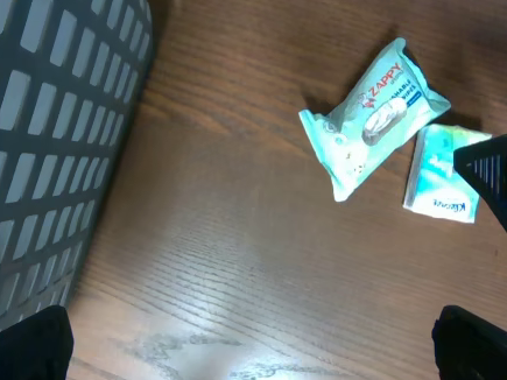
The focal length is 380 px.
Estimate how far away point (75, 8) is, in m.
0.188
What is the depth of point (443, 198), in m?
0.306
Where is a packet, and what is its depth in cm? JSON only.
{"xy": [389, 106], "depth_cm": 29.8}
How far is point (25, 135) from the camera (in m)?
0.186
